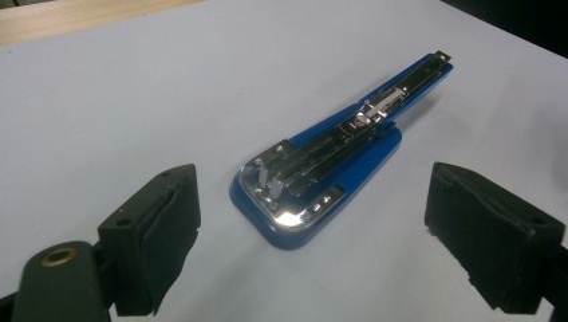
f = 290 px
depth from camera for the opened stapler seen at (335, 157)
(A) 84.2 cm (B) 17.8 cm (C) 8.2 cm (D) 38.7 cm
(B)
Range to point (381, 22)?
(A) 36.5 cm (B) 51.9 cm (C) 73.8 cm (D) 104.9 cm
(A)
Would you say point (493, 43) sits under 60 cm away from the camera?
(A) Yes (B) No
(A)
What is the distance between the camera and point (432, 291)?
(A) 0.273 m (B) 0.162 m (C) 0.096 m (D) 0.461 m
(B)
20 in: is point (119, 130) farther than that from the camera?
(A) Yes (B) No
(B)
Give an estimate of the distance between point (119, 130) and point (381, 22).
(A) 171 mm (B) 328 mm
(B)
